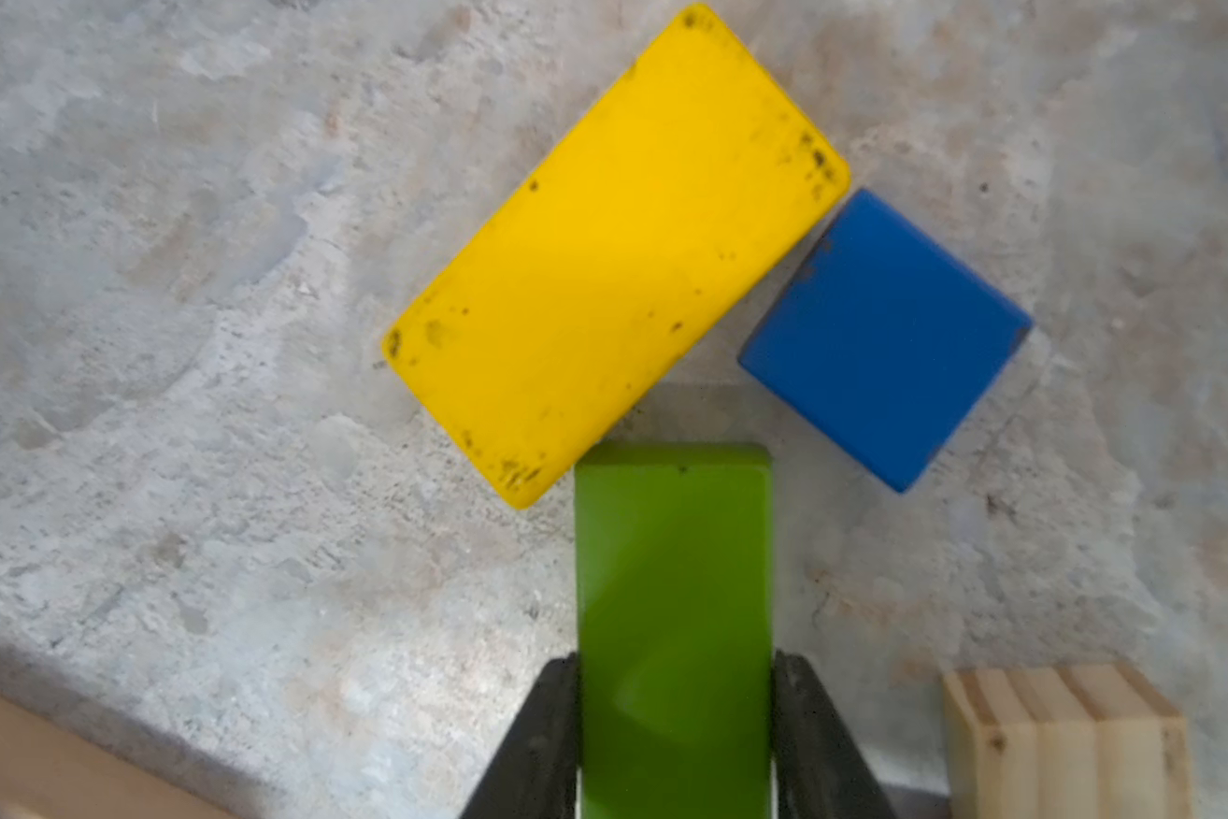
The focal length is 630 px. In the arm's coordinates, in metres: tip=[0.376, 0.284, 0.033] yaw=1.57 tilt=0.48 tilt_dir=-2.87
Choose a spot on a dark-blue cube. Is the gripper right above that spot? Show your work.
Dark-blue cube: at (883, 337)
Going straight down, the gripper lands at: (667, 698)
Offset right in the picture ≈ 0.031 m
Offset up in the picture ≈ 0.050 m
Picture right, in the arm's axes = (cos(yaw), sin(yaw)) = (cos(1.57), sin(1.57)) = (0.001, 1.000)
Picture up, in the arm's axes = (-sin(yaw), cos(yaw)) = (-1.000, 0.001)
Move = offset right · picture right + offset up · picture up = 0.031 · (0.001, 1.000) + 0.050 · (-1.000, 0.001) = (-0.050, 0.031) m
Target = tip + move = (0.376, 0.284) + (-0.050, 0.031) = (0.326, 0.315) m
Length of the move = √((-0.050)² + 0.031²) = 0.059 m
Lined up (within 0.02 m)? 0.059 ≥ 0.02, so no
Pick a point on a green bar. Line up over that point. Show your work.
Green bar: at (673, 584)
Going straight down, the gripper lands at: (667, 698)
Offset right in the picture ≈ 0.001 m
Offset up in the picture ≈ 0.017 m
Picture right, in the arm's axes = (cos(yaw), sin(yaw)) = (cos(1.57), sin(1.57)) = (0.001, 1.000)
Picture up, in the arm's axes = (-sin(yaw), cos(yaw)) = (-1.000, 0.001)
Move = offset right · picture right + offset up · picture up = 0.001 · (0.001, 1.000) + 0.017 · (-1.000, 0.001) = (-0.017, 0.001) m
Target = tip + move = (0.376, 0.284) + (-0.017, 0.001) = (0.359, 0.285) m
Length of the move = √((-0.017)² + 0.001²) = 0.017 m
Lined up before the move (within 0.02 m)? 0.017 < 0.02, so yes
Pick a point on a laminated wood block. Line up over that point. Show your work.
Laminated wood block: at (1068, 760)
Going straight down, the gripper lands at: (667, 698)
Offset right in the picture ≈ 0.057 m
Offset up in the picture ≈ -0.006 m
Picture right, in the arm's axes = (cos(yaw), sin(yaw)) = (cos(1.57), sin(1.57)) = (0.001, 1.000)
Picture up, in the arm's axes = (-sin(yaw), cos(yaw)) = (-1.000, 0.001)
Move = offset right · picture right + offset up · picture up = 0.057 · (0.001, 1.000) + (-0.006) · (-1.000, 0.001) = (0.006, 0.057) m
Target = tip + move = (0.376, 0.284) + (0.006, 0.057) = (0.382, 0.341) m
Length of the move = √(0.006² + 0.057²) = 0.057 m
Lined up before the move (within 0.02 m)? 0.057 ≥ 0.02, so no
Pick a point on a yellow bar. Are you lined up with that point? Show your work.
Yellow bar: at (617, 255)
Going straight down, the gripper lands at: (667, 698)
Offset right in the picture ≈ -0.004 m
Offset up in the picture ≈ 0.060 m
Picture right, in the arm's axes = (cos(yaw), sin(yaw)) = (cos(1.57), sin(1.57)) = (0.001, 1.000)
Picture up, in the arm's axes = (-sin(yaw), cos(yaw)) = (-1.000, 0.001)
Move = offset right · picture right + offset up · picture up = -0.004 · (0.001, 1.000) + 0.060 · (-1.000, 0.001) = (-0.060, -0.004) m
Target = tip + move = (0.376, 0.284) + (-0.060, -0.004) = (0.316, 0.280) m
Length of the move = √((-0.060)² + (-0.004)²) = 0.060 m
Lined up (within 0.02 m)? 0.060 ≥ 0.02, so no
